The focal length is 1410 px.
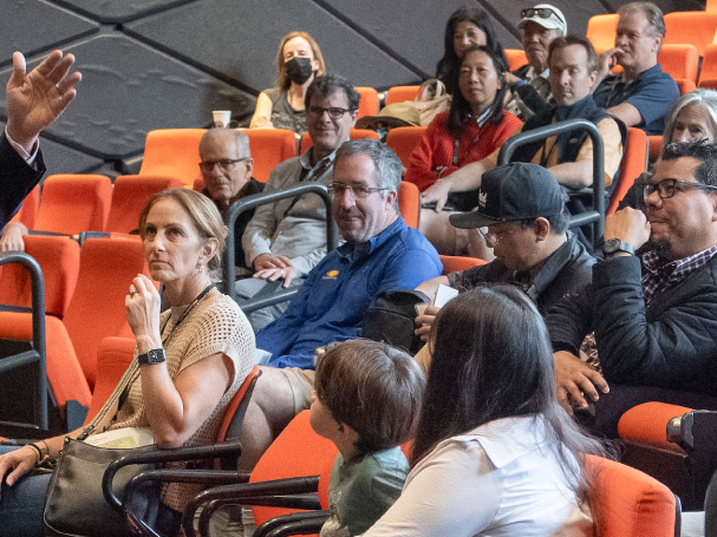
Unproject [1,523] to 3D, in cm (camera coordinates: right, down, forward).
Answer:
(-71, 51, 288)

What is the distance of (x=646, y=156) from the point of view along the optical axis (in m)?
4.69

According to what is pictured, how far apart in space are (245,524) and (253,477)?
0.15m

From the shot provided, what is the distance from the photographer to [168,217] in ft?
9.91

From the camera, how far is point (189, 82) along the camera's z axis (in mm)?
7361

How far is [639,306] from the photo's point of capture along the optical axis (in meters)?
2.79

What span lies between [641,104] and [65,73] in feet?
9.57

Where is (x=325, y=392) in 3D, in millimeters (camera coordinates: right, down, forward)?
(-48, 181, 2058)

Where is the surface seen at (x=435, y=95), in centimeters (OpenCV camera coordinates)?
(33, -74, 605)

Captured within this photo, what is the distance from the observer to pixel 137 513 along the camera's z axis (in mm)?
2654

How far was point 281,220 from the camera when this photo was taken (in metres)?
4.83

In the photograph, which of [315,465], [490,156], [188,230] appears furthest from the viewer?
[490,156]

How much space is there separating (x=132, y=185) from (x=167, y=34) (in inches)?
81.0

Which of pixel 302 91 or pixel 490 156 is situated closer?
pixel 490 156

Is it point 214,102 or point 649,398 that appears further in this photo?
point 214,102

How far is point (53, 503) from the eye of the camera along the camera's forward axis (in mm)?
2711

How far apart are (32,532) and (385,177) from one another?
126 centimetres

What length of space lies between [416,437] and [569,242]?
148cm

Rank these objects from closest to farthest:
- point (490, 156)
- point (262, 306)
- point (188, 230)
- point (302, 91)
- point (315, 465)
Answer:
point (315, 465) → point (188, 230) → point (262, 306) → point (490, 156) → point (302, 91)

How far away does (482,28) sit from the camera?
5507mm

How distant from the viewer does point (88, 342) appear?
13.9 feet

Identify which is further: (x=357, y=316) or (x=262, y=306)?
(x=262, y=306)

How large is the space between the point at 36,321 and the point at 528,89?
7.02 ft
